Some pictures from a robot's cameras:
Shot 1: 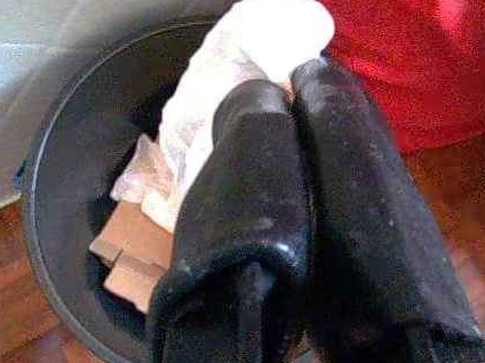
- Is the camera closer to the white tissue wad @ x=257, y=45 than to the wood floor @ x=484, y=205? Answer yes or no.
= yes
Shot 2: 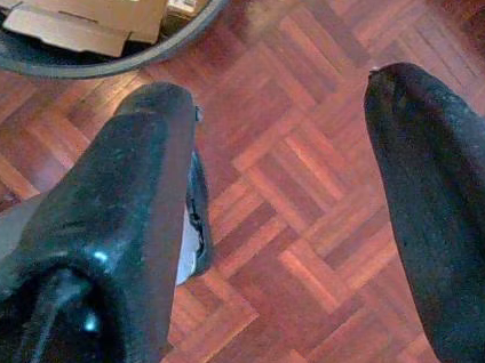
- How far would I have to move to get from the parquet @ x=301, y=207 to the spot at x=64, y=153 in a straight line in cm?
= 33.5
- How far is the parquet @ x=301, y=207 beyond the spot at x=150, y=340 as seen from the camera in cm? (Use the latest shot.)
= 60.3
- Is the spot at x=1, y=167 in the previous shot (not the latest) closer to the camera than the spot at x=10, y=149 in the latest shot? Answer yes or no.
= yes
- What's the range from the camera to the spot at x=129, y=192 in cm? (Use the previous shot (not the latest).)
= 49.1
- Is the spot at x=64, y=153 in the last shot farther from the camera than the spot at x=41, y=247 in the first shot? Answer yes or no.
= yes
